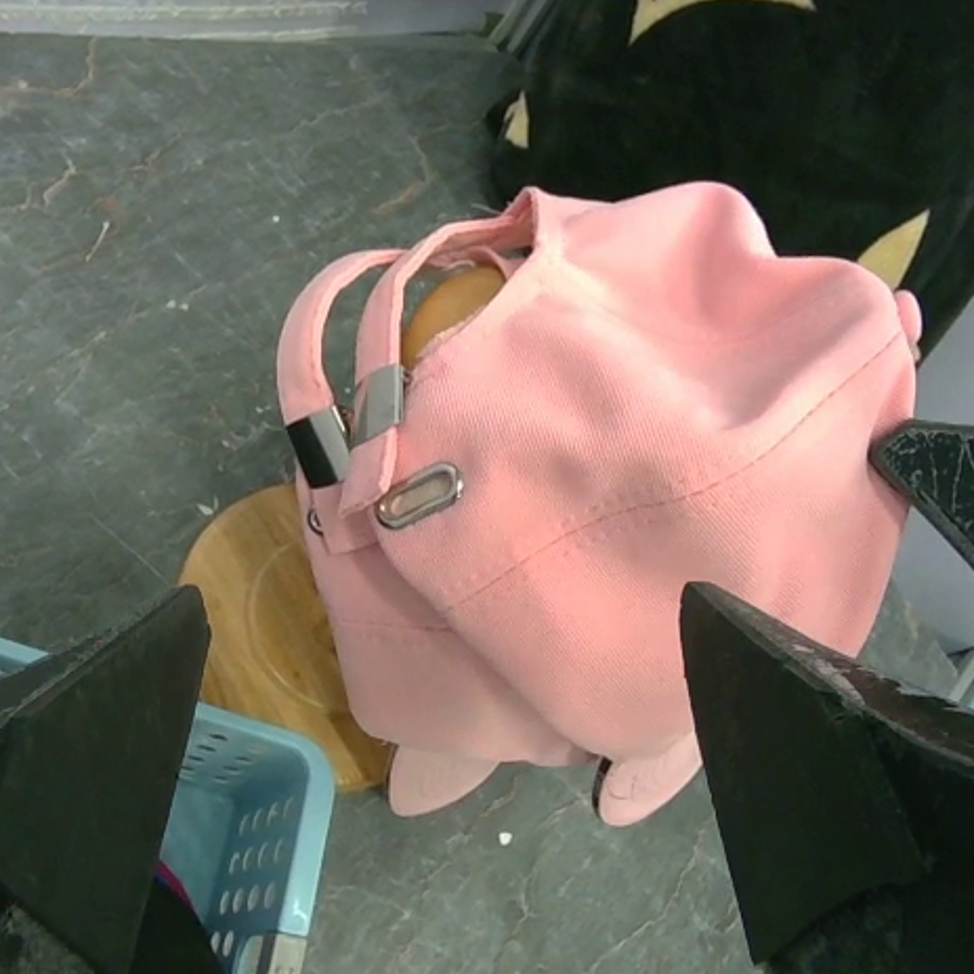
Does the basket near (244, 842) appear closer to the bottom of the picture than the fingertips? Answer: Yes.
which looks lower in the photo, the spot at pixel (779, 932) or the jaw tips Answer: The spot at pixel (779, 932).
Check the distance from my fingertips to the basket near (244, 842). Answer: 0.225 m.
